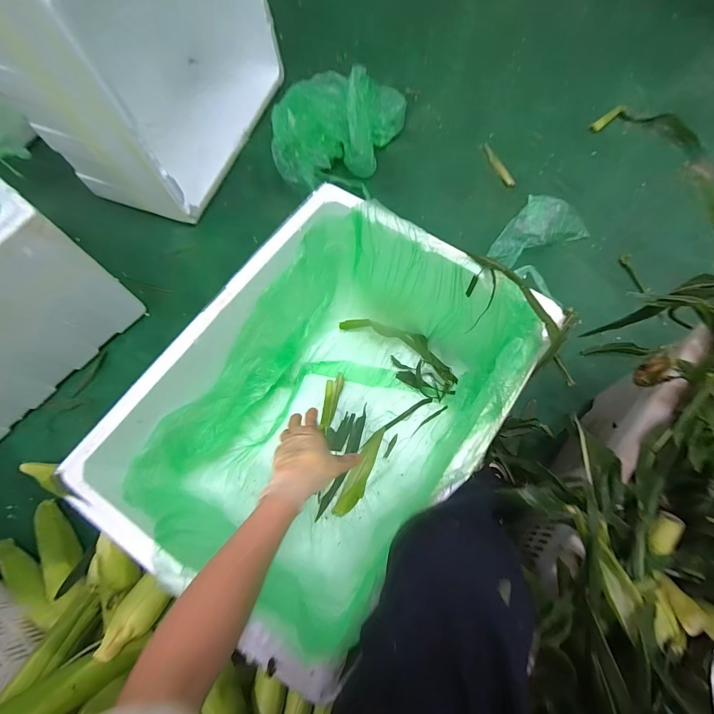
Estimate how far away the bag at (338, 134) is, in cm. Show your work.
Opposite edges: (271, 126), (403, 126)
Real span ≈ 34.9 cm
Apparent span = 403 - 271 = 132 px
Focal length ≈ 350 px
Depth = focal length · real span / apparent span = 350 · 34.9 / 132 = 92.5 cm
